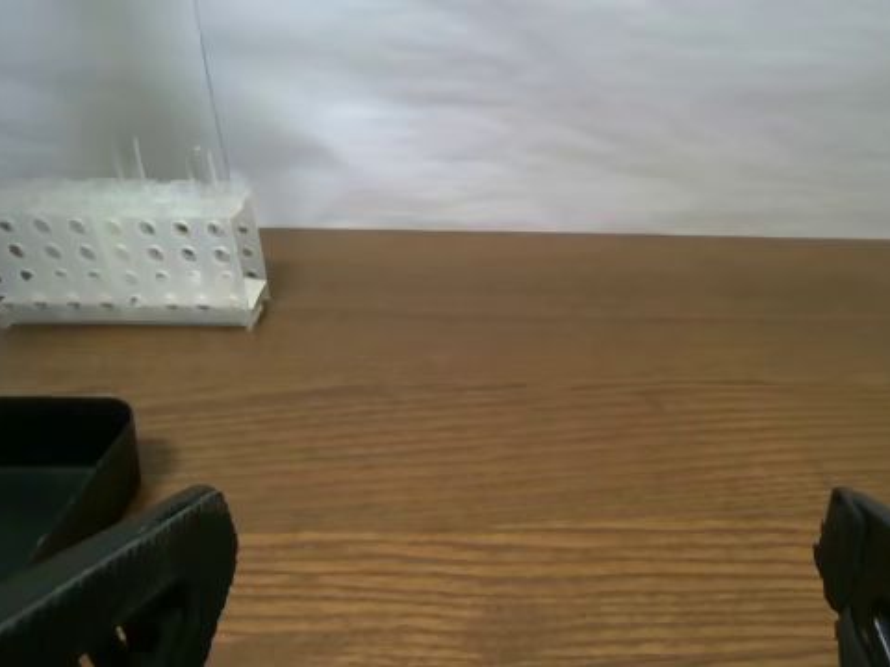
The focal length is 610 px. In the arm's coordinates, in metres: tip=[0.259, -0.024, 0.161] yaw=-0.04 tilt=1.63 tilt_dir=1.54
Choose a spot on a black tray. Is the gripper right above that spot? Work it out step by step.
Black tray: pixel (34, 454)
Going straight down, the gripper lands: below the image
Offset right in the image ≈ -0.259 m
Offset up in the image ≈ 0.148 m
Image right, in the arm's axes = (cos(yaw), sin(yaw)) = (cos(-0.04), sin(-0.04)) = (0.999, -0.040)
Image up, in the arm's axes = (-sin(yaw), cos(yaw)) = (0.040, 0.999)
Move = offset right × image right + offset up × image up = -0.259 × (0.999, -0.040) + 0.148 × (0.040, 0.999) = (-0.253, 0.158) m
Target = tip + move = (0.259, -0.024) + (-0.253, 0.158) = (0.006, 0.134) m
Distance to move = √((-0.253)² + 0.158²) = 0.298 m
Lined up (within 0.02 m)? 0.298 ≥ 0.02, so no
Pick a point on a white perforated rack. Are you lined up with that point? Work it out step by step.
White perforated rack: pixel (101, 251)
Going straight down, the gripper lands: below the image
Offset right in the image ≈ -0.308 m
Offset up in the image ≈ 0.292 m
Image right, in the arm's axes = (cos(yaw), sin(yaw)) = (cos(-0.04), sin(-0.04)) = (0.999, -0.040)
Image up, in the arm's axes = (-sin(yaw), cos(yaw)) = (0.040, 0.999)
Move = offset right × image right + offset up × image up = -0.308 × (0.999, -0.040) + 0.292 × (0.040, 0.999) = (-0.296, 0.304) m
Target = tip + move = (0.259, -0.024) + (-0.296, 0.304) = (-0.037, 0.280) m
Distance to move = √((-0.296)² + 0.304²) = 0.424 m
Lined up (within 0.02 m)? 0.424 ≥ 0.02, so no
